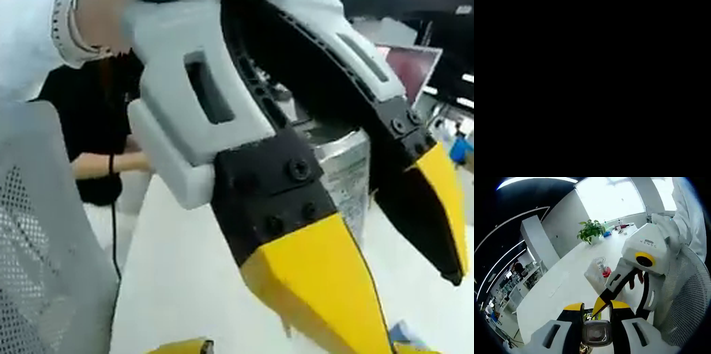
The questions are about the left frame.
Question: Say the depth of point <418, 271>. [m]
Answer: ~0.372 meters.

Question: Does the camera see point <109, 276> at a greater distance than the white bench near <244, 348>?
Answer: Yes.

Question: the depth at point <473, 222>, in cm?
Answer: ~187.5 centimeters.

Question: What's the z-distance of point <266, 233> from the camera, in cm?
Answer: ~5.6 centimeters.

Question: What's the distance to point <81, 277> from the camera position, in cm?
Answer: ~20.6 centimeters.

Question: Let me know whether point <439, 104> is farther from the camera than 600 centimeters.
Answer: No.

